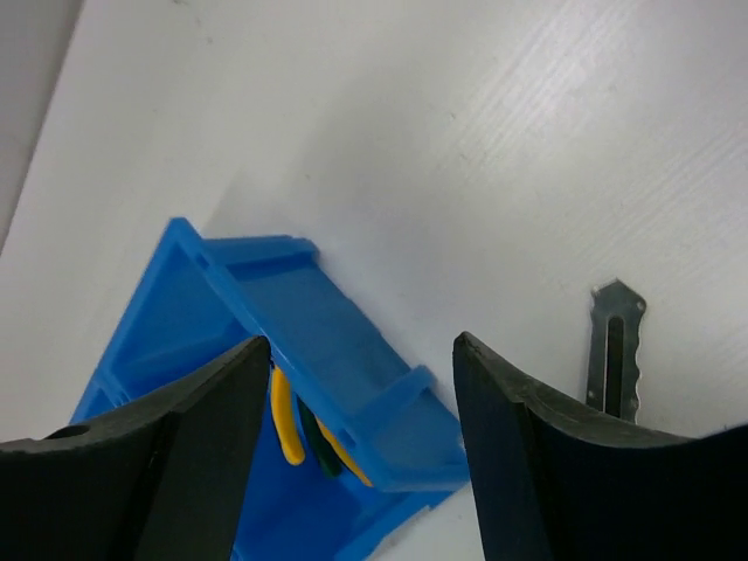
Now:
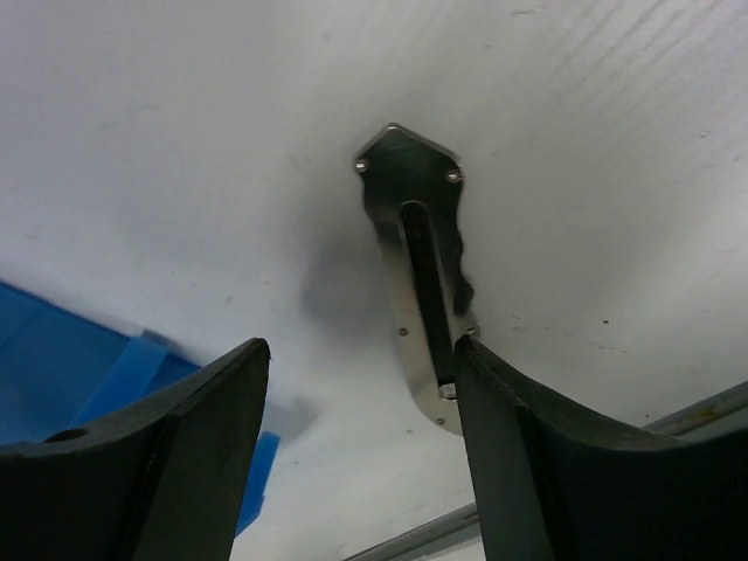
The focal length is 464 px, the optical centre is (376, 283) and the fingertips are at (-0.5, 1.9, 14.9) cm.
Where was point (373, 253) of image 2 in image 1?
[589, 340]
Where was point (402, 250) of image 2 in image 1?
[604, 342]
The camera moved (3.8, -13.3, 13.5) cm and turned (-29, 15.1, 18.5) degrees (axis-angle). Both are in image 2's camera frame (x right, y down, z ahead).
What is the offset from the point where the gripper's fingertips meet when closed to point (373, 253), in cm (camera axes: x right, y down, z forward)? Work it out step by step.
In image 1: (589, 340)
Lens distortion: small
With the camera's turn undone = (589, 340) rotated by (29, -15.1, -18.5) degrees = (435, 49)
Disparity in y = 49 - 253 = -204 px
Pixels from centre = 49 - 283 = -234 px
Depth = (focal length * move down - pixels from centre * move ahead) / disparity = (464 * (-13.3) - (-234) * 13.5) / (-204) = (-6171.2 - (-3159)) / (-204) = -3012.2 / (-204) = 14.8 cm
Right of the camera = (x - centre x) * depth / focal length = (373 - 376) * 14.8 / 464 = -0.1 cm
Down from the camera = (y - centre y) * depth / focal length = (253 - 283) * 14.8 / 464 = -1.0 cm
Offset = (right, down, depth) - fingertips = (-0.1, -1.0, 14.8) - (-0.5, 1.9, 14.9) = (0.4, -2.9, -0.1) cm
Between the fingers? no
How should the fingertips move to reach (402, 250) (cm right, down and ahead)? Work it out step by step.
In image 1: (604, 342)
Lens distortion: small
With the camera's turn undone = (604, 342) rotated by (29, -15.1, -18.5) degrees = (449, 47)
Disparity in y = 47 - 250 = -203 px
Pixels from centre = 47 - 283 = -236 px
Depth = (focal length * move down - pixels from centre * move ahead) / disparity = (464 * (-13.3) - (-236) * 13.5) / (-203) = (-6171.2 - (-3186)) / (-203) = -2985.2 / (-203) = 14.7 cm
Right of the camera = (x - centre x) * depth / focal length = (402 - 376) * 14.7 / 464 = 0.8 cm
Down from the camera = (y - centre y) * depth / focal length = (250 - 283) * 14.7 / 464 = -1.0 cm
Offset = (right, down, depth) - fingertips = (0.8, -1.0, 14.7) - (-0.5, 1.9, 14.9) = (1.3, -2.9, -0.2) cm
Between the fingers? no
